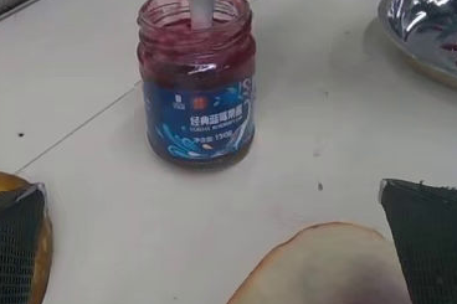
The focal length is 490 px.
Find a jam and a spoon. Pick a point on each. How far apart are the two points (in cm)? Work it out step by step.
Jam: at (196, 92), depth ≈ 22.5 cm
Spoon: at (199, 0), depth ≈ 22.9 cm
Offset across the image ≈ 4.4 cm
Depth offset = 22.9 − 22.5 = 0.4 cm
Straight-line distance = √(offset across the image² + depth offset²) = √(4.4² + 0.4²) = 4.4 cm
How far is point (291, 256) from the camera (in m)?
0.20
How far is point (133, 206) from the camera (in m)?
0.25
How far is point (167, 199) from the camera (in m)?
0.25
